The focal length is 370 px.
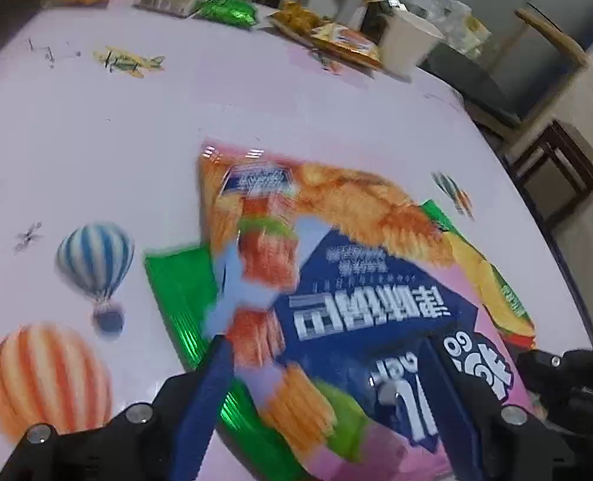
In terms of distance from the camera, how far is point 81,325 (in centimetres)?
13.8

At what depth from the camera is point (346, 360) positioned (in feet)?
0.436

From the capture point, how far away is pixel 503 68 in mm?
1400

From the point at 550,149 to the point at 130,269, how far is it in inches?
54.82

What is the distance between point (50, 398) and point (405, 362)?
0.147 metres

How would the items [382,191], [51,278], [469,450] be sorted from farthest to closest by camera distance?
[382,191] > [51,278] > [469,450]

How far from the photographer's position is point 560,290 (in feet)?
0.984

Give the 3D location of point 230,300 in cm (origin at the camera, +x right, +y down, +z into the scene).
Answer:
(-2.9, 2.6, 15.5)

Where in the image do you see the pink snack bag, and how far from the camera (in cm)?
(357, 270), 16.1 cm

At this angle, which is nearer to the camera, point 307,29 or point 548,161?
point 307,29

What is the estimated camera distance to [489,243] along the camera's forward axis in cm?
29.0

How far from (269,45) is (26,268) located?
0.335 meters

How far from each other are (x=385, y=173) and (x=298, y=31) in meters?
0.231

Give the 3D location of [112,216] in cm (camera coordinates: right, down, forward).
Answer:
(-9.8, -1.4, 17.6)

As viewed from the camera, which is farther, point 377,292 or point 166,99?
point 166,99

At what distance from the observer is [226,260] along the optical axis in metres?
0.164

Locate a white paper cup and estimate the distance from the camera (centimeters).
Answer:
(407, 39), 40.2 centimeters

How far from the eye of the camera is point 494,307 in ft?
0.657

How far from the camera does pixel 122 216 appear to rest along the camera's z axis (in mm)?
178
